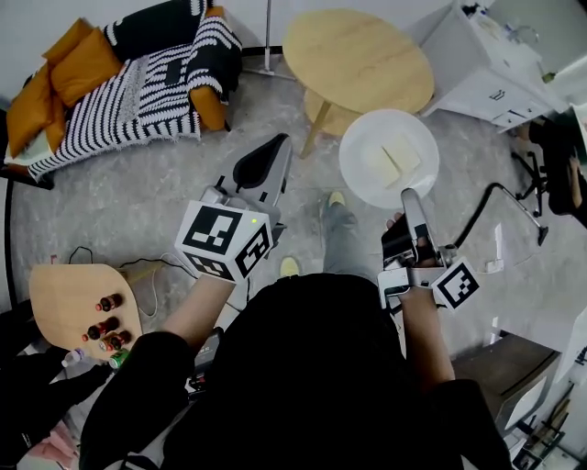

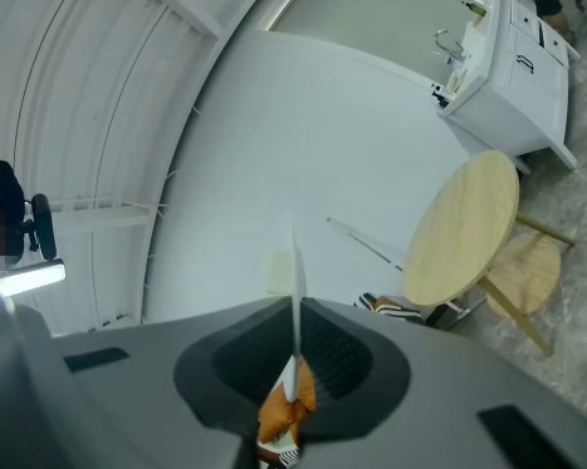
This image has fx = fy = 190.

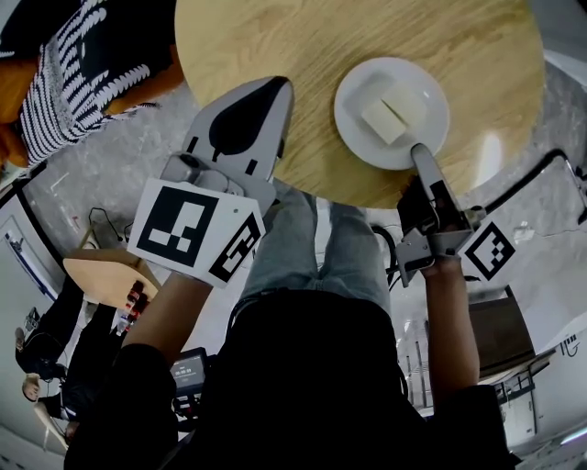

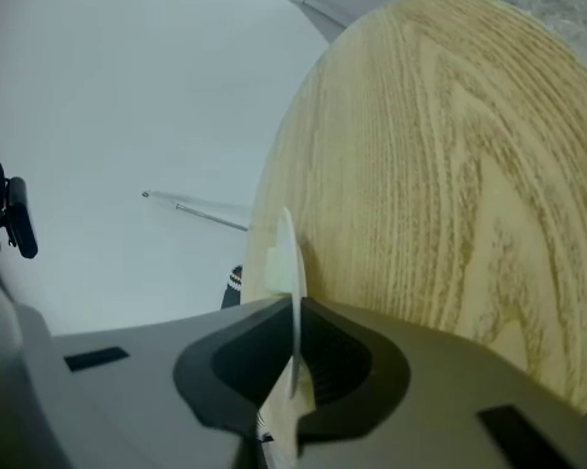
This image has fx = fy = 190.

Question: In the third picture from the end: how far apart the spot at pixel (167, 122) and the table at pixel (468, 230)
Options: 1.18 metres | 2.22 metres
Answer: 2.22 metres

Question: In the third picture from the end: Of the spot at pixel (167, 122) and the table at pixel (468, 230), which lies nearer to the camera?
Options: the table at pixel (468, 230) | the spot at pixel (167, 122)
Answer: the table at pixel (468, 230)

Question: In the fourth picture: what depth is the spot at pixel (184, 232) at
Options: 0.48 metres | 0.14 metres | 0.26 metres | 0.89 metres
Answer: 0.89 metres

